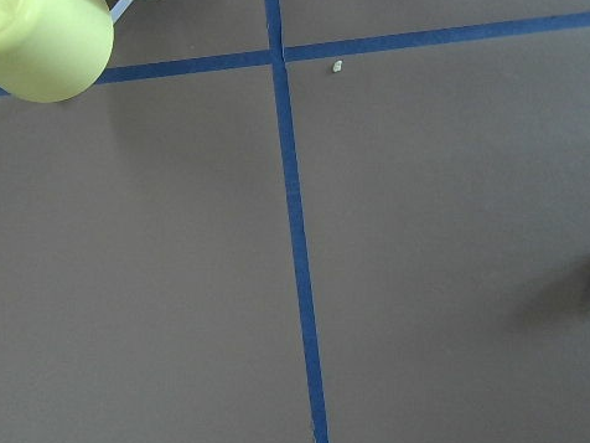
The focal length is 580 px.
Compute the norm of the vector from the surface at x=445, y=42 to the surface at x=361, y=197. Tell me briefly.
That's roughly 4.6in.
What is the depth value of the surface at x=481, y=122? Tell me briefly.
Roughly 15.4in from the viewpoint.
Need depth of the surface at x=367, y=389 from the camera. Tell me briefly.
Estimated at 15.7in.
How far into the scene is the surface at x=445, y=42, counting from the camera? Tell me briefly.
15.2in from the camera.
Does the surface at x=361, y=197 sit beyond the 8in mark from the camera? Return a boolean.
true
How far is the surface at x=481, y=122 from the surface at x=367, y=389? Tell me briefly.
The distance is about 7.7in.
